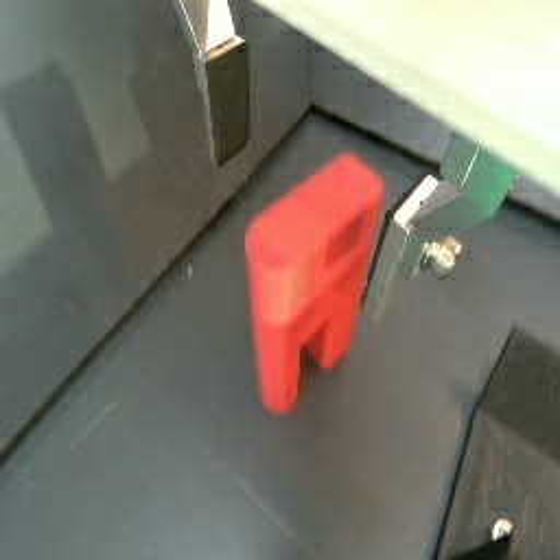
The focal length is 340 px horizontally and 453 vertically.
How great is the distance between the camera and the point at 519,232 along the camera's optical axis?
0.267 m

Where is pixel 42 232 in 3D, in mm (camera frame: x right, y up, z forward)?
(-139, 22, 204)

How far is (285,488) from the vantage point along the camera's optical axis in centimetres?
18.5

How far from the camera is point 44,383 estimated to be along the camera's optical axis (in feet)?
0.662

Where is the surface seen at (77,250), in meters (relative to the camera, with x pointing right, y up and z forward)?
(-0.124, 0.015, 0.215)

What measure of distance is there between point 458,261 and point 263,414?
16.9 centimetres

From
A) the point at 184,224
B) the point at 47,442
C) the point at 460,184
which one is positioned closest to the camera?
the point at 460,184

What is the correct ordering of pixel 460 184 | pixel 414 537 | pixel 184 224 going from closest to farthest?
pixel 460 184 < pixel 414 537 < pixel 184 224

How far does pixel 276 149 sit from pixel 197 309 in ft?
0.473

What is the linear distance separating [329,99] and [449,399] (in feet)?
0.768

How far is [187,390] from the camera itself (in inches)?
8.40

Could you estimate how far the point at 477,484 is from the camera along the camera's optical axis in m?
0.177

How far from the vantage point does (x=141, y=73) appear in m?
0.242

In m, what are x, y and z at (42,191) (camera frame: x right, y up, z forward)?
(-0.139, 0.041, 0.205)

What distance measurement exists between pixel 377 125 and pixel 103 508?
30.5cm

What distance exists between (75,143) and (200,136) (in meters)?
0.088

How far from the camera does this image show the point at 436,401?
0.205 meters

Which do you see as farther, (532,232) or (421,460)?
(532,232)

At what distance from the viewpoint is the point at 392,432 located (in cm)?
19.7

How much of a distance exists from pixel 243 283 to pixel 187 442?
9.2cm

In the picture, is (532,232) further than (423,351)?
Yes

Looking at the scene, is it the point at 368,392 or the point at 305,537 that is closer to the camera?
the point at 305,537

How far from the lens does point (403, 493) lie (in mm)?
182
